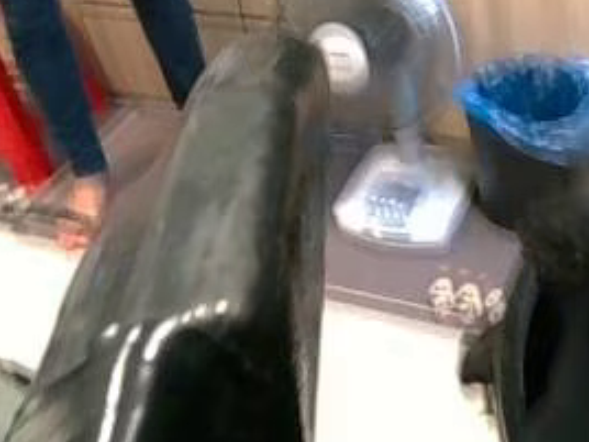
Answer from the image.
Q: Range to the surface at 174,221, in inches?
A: roughly 2.6 inches
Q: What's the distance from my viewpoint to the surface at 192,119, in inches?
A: roughly 2.9 inches
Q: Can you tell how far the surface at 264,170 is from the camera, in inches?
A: roughly 2.6 inches
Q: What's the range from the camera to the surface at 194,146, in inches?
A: roughly 2.8 inches
